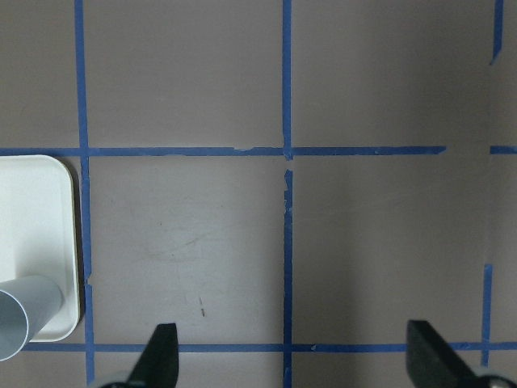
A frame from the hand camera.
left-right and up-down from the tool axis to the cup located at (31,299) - left: 10 in, down: 3 in
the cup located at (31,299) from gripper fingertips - 14 in
